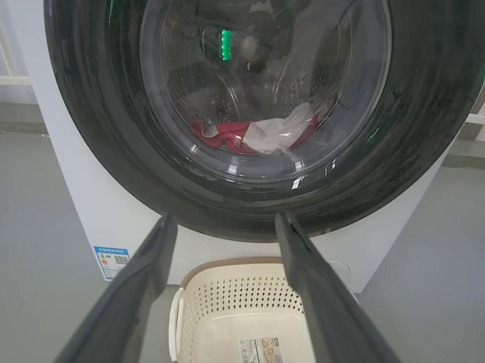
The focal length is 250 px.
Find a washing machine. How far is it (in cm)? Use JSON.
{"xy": [237, 110], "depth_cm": 41.5}
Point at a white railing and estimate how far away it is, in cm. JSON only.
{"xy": [3, 80], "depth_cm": 103.1}
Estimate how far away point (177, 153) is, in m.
0.353
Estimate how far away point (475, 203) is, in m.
0.892
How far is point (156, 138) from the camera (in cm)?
33.7
